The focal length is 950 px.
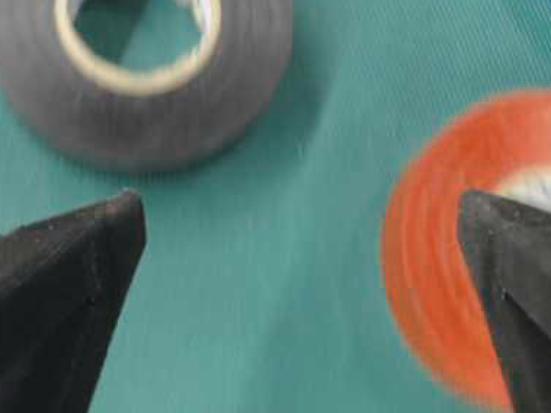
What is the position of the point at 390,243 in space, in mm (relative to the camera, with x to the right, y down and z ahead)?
(27, 9, 222)

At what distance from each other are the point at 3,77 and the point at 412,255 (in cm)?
9.9

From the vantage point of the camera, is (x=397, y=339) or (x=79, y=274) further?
(x=397, y=339)

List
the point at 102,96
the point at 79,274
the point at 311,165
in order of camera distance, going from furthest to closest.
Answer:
the point at 311,165, the point at 102,96, the point at 79,274

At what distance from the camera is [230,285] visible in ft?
0.735

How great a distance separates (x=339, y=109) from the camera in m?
0.238

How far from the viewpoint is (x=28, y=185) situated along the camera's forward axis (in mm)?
221

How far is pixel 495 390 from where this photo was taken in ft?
0.693

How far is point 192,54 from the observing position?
21.6 centimetres

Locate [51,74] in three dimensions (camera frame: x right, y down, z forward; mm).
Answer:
(-49, -29, 209)

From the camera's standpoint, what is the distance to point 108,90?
8.27 inches

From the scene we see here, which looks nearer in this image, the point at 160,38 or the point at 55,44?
the point at 55,44

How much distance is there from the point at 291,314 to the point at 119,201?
0.088 meters

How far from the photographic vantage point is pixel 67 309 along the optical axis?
4.87 inches

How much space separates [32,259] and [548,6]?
0.600 feet

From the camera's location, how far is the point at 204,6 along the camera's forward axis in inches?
8.76

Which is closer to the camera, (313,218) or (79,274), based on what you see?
(79,274)

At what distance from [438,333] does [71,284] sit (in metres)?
0.109

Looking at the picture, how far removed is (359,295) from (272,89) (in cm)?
5.4

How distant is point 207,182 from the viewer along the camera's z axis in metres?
0.228

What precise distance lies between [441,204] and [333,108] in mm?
39

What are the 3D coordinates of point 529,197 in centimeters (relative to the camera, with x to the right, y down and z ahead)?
(6.2, -0.2, 22.7)

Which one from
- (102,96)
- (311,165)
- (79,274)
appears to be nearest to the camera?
(79,274)
